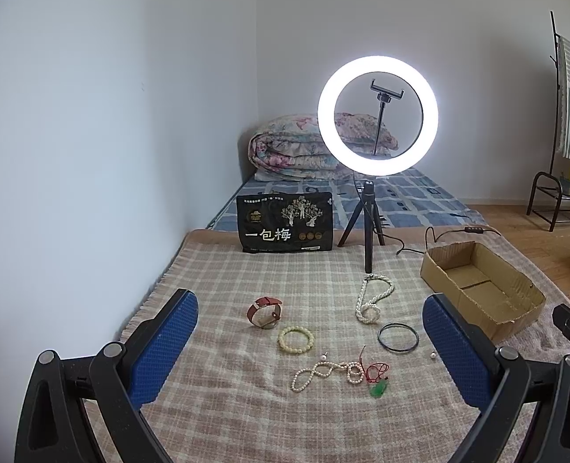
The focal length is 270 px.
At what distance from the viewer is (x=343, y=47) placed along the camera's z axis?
4.633 ft

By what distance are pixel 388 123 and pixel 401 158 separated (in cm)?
128.7

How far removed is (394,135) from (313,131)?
75.7cm

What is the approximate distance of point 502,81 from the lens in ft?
4.246

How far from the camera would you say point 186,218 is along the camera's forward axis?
75.7cm

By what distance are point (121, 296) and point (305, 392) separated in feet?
1.247

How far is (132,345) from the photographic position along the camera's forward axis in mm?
74

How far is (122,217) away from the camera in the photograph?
47.0 cm

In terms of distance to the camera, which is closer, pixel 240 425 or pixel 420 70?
pixel 240 425

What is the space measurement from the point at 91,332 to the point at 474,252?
815 mm

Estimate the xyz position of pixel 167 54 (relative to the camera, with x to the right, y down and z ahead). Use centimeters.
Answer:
(-31.5, -44.7, 54.6)

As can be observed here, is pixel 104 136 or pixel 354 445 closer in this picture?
pixel 354 445

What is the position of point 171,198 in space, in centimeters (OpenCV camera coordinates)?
(-30.0, -8.4, 66.9)

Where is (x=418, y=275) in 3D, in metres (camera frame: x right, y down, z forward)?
(0.296, 0.102, 0.551)

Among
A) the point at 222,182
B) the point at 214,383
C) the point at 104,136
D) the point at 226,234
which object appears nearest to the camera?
the point at 214,383

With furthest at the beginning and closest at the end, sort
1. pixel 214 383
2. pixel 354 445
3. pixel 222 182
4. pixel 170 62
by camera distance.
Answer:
1. pixel 222 182
2. pixel 170 62
3. pixel 214 383
4. pixel 354 445

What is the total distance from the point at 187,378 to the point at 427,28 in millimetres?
2115

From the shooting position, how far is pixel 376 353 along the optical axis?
377mm

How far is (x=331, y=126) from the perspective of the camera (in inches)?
20.32

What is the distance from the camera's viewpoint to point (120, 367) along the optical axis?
2.57 inches

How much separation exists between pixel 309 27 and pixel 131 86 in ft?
4.740

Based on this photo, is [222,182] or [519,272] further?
[222,182]

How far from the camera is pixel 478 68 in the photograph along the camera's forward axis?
130.1 centimetres
